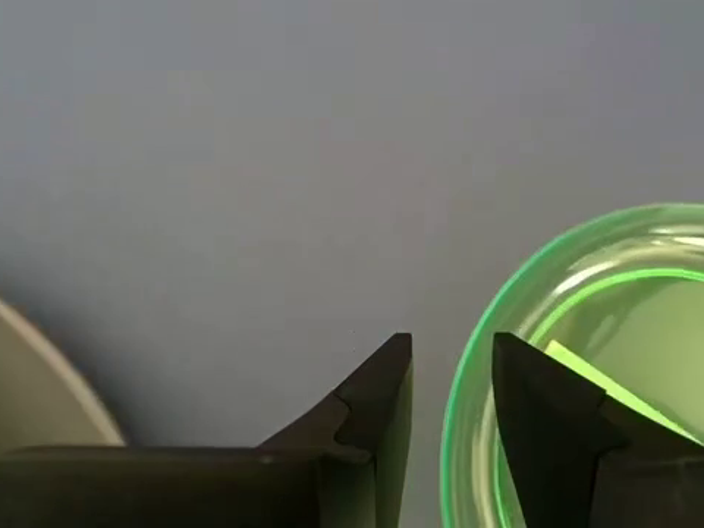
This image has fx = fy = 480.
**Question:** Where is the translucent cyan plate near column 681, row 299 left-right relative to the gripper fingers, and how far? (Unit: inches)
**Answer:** 3.1 inches to the right

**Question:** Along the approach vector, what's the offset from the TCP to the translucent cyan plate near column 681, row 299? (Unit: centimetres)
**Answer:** 4.5 centimetres

